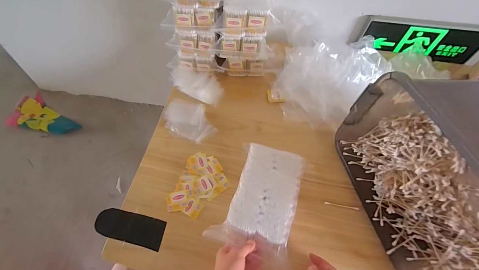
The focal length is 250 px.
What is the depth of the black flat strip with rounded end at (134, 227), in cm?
56.7
